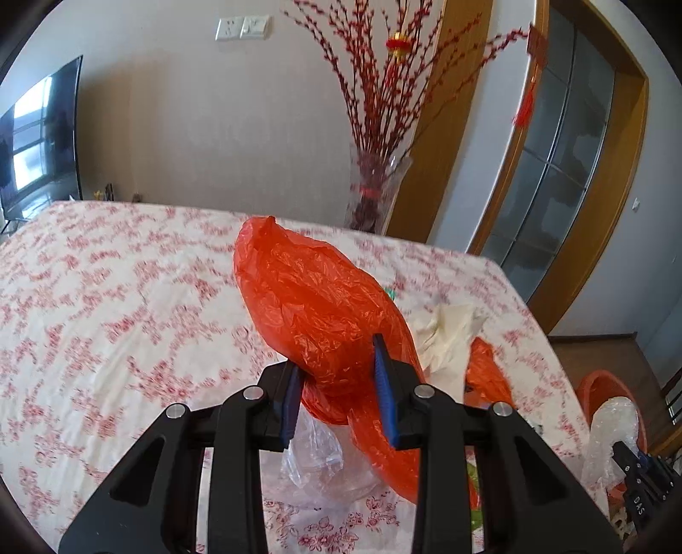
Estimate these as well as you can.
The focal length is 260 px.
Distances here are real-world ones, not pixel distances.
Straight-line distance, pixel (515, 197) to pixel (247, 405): 151.9 cm.
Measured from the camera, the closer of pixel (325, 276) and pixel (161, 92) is pixel (325, 276).
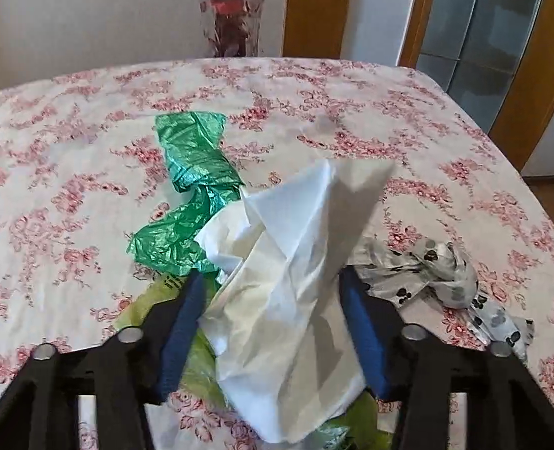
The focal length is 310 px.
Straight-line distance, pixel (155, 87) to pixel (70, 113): 9.9 cm.
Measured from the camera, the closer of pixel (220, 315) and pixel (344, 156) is pixel (220, 315).
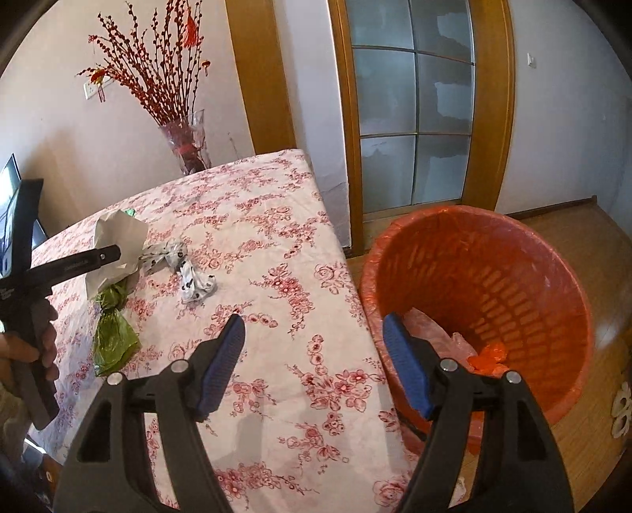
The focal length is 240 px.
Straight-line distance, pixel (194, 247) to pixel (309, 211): 14.7 cm.
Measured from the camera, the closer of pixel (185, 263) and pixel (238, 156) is pixel (185, 263).
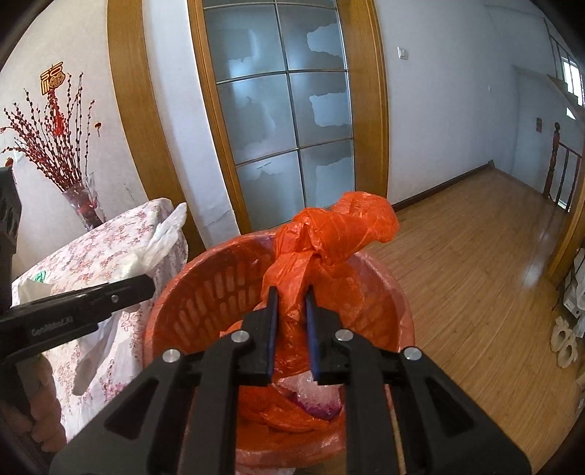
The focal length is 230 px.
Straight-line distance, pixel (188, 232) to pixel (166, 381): 106.4 cm.
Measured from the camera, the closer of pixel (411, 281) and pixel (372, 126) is pixel (411, 281).
